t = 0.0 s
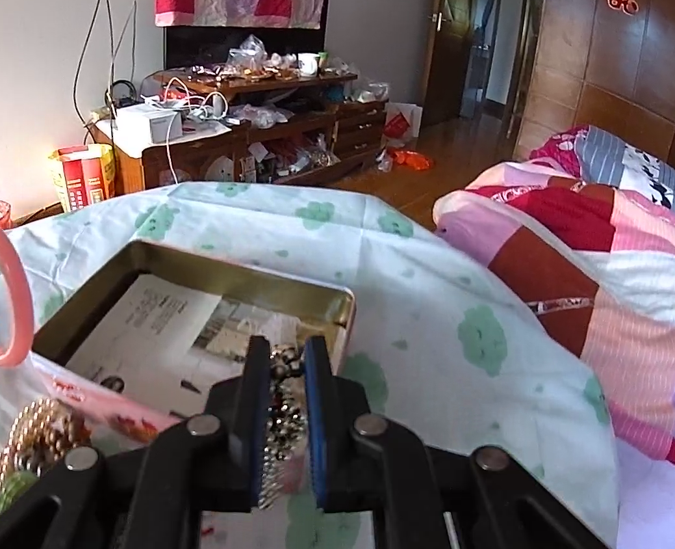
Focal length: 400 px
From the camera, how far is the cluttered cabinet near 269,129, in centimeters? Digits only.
150.4
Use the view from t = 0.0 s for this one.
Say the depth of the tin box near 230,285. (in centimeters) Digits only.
32.5
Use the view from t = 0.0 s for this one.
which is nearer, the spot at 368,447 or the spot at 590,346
spot at 368,447
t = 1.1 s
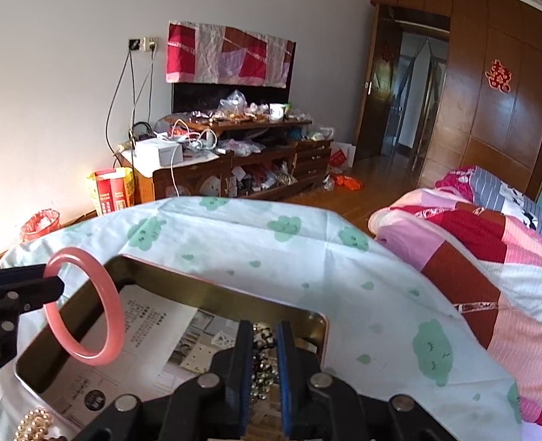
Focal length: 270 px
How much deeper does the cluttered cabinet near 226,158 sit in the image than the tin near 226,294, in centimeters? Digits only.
112.7
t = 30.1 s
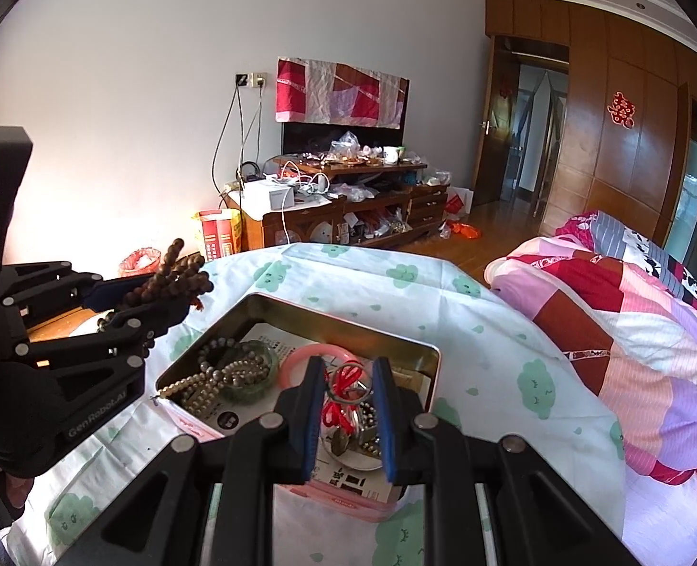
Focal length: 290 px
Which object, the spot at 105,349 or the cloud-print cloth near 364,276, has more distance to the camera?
cloud-print cloth near 364,276
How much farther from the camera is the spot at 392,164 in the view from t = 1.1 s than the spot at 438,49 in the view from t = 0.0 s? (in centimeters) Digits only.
68.9
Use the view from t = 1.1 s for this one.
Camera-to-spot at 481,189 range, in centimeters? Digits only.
90.7
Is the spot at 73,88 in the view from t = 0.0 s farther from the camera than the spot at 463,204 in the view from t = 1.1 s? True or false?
true
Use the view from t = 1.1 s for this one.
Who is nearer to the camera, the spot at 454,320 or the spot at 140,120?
spot at 454,320
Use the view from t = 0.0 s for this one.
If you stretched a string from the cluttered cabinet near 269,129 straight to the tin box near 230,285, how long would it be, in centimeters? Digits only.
132.8
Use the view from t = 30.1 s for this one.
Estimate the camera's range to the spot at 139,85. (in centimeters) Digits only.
86.0
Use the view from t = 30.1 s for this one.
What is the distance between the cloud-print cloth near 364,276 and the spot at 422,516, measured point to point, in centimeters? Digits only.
30.4
